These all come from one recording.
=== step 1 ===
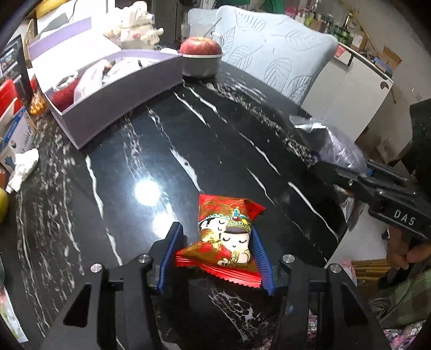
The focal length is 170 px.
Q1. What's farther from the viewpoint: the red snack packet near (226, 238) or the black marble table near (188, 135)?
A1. black marble table

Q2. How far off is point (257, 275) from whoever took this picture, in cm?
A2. 8.5

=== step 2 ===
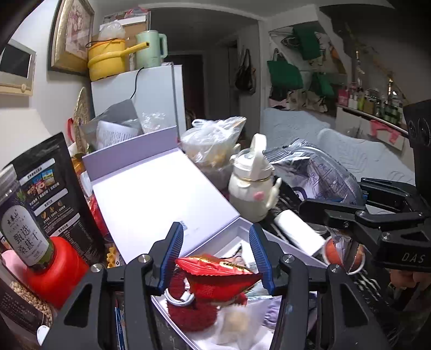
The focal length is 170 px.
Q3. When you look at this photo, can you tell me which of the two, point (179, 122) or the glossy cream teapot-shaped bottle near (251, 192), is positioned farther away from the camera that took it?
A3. point (179, 122)

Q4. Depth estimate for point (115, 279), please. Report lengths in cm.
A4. 5.9

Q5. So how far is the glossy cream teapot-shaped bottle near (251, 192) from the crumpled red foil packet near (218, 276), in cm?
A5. 24.8

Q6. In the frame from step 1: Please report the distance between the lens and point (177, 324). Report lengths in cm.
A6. 8.3

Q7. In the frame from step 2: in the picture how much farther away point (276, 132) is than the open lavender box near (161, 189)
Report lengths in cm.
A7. 54.2

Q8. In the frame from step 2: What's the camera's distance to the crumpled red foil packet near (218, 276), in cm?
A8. 8.2

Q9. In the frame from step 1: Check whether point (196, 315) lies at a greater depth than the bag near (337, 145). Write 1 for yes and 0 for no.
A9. 0

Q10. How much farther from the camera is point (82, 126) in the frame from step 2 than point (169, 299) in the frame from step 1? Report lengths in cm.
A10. 27.8

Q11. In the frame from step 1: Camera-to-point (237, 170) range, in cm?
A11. 16.9

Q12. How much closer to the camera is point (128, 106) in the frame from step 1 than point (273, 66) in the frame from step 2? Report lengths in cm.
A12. 124.0

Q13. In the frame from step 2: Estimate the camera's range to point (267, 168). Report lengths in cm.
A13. 31.5

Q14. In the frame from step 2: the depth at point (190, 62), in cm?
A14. 301.4

